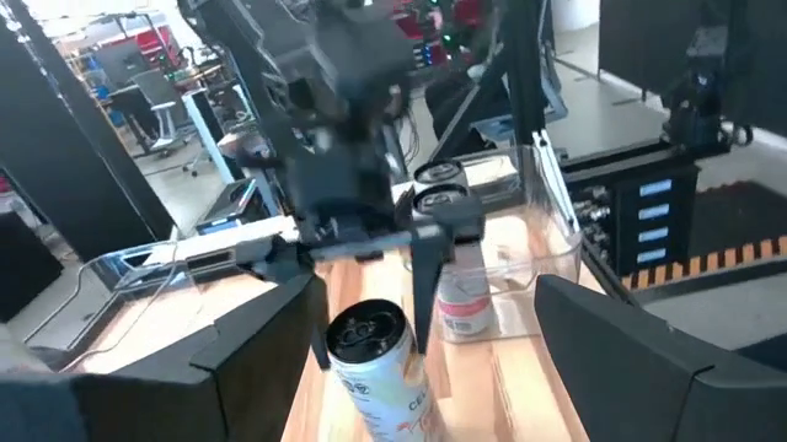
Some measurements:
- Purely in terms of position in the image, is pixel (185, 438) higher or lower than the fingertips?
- lower
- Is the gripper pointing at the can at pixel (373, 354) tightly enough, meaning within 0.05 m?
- no
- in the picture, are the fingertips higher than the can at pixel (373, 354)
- yes
